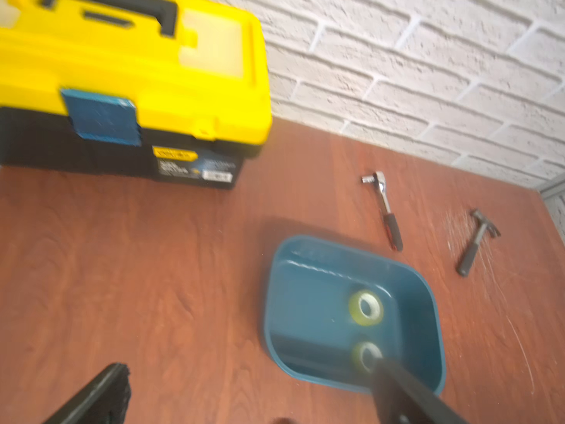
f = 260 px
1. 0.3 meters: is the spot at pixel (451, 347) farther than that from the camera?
Yes.
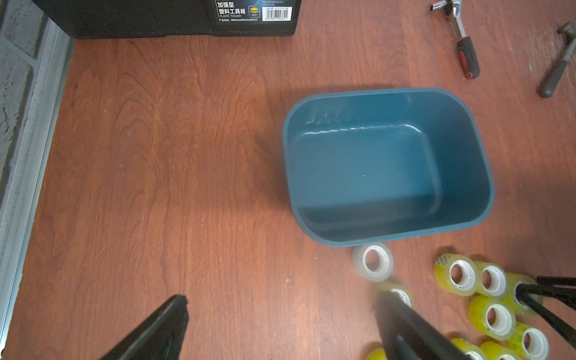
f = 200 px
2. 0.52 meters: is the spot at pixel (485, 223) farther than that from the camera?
No.
